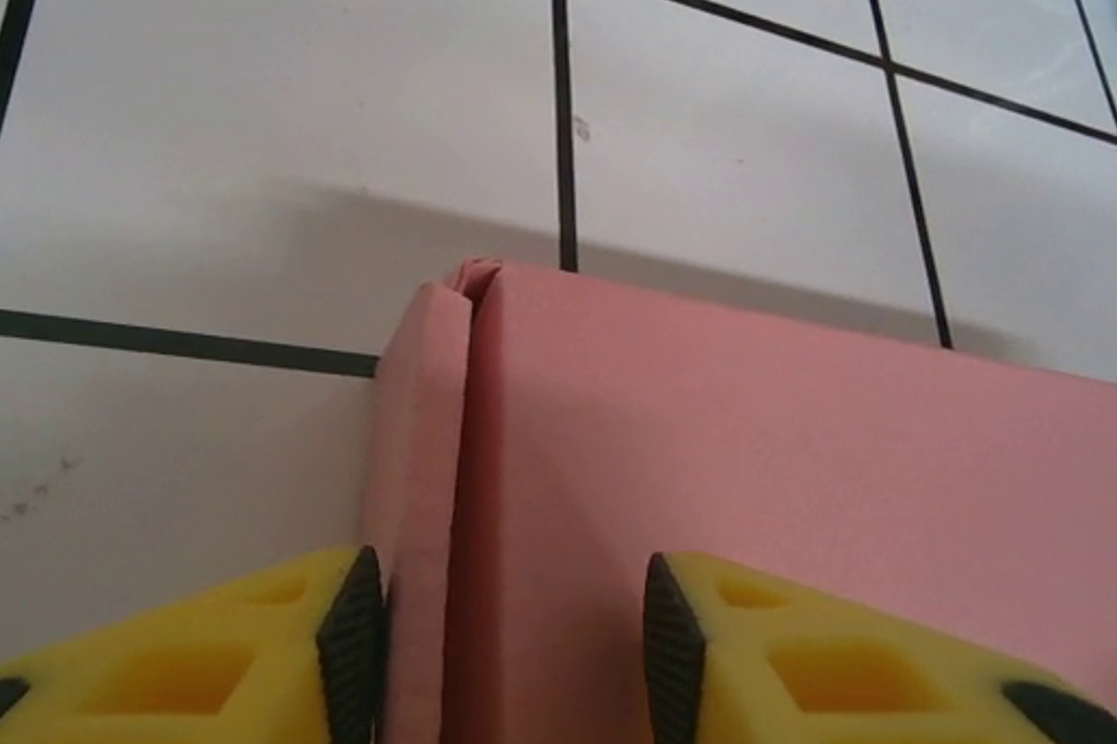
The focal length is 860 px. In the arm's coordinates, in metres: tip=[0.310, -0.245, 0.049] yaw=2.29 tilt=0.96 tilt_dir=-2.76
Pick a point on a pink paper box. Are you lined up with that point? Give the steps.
Pink paper box: pixel (576, 424)
Spot straight below the gripper: (515, 591)
Gap right in the image ≈ 0.008 m
Gap up in the image ≈ 0.020 m
Image right, in the arm's axes = (cos(yaw), sin(yaw)) = (cos(2.29), sin(2.29)) = (-0.659, 0.752)
Image up, in the arm's axes = (-sin(yaw), cos(yaw)) = (-0.752, -0.659)
Move = gap right × image right + gap up × image up = 0.008 × (-0.659, 0.752) + 0.020 × (-0.752, -0.659) = (-0.020, -0.007) m
New position = tip + move = (0.310, -0.245) + (-0.020, -0.007) = (0.290, -0.252) m
Distance to move = √((-0.020)² + (-0.007)²) = 0.021 m
Lined up (within 0.02 m)? 0.021 ≥ 0.02, so no
